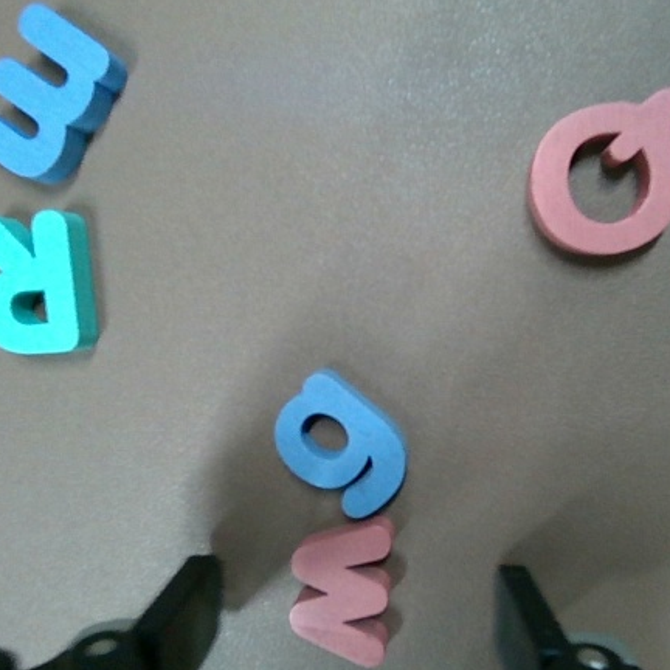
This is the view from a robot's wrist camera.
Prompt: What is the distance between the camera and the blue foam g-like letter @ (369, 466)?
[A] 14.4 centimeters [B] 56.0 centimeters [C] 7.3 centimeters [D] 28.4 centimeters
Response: A

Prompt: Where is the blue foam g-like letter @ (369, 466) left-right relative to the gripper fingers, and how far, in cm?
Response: Right: 0.5 centimeters

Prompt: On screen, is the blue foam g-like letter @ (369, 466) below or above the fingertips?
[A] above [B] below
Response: A

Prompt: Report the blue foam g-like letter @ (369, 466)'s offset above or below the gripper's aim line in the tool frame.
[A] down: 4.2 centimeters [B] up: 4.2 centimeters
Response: B

